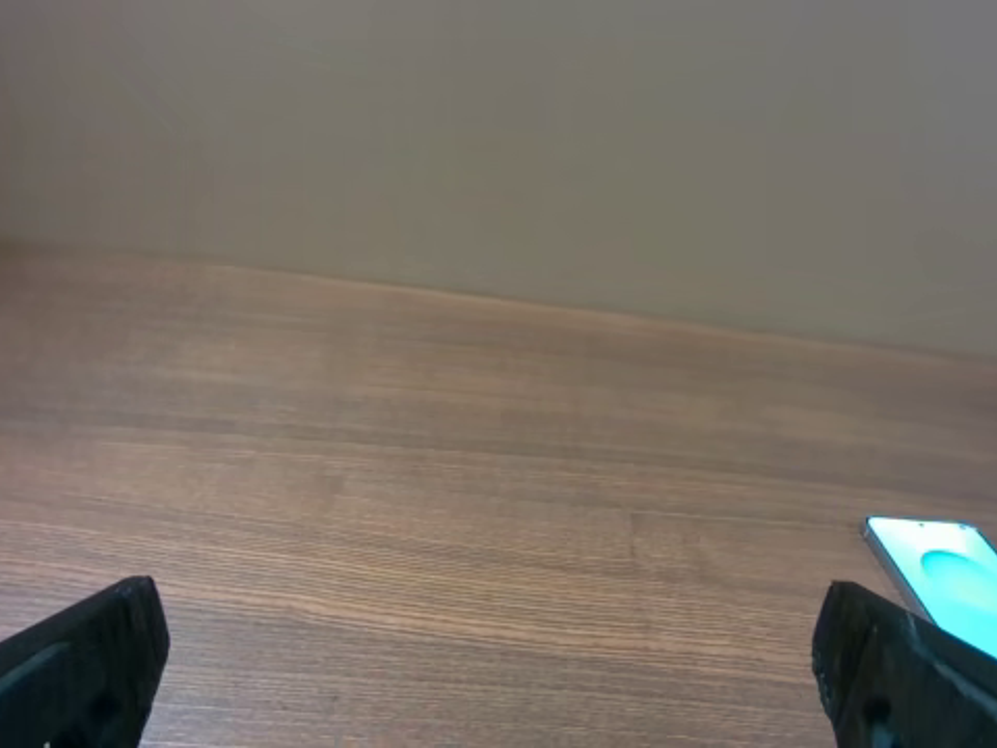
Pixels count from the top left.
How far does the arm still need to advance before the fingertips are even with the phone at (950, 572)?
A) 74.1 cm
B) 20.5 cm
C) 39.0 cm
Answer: B) 20.5 cm
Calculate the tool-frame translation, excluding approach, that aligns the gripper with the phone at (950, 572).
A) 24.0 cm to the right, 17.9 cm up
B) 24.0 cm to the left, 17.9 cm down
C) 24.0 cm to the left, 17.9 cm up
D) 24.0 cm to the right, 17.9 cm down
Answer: D) 24.0 cm to the right, 17.9 cm down
